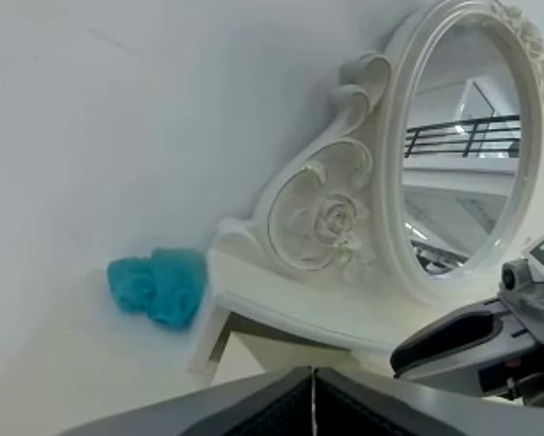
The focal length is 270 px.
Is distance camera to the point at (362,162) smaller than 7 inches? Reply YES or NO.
NO.
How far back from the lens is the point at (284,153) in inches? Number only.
14.2
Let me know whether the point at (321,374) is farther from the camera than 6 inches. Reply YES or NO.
NO.
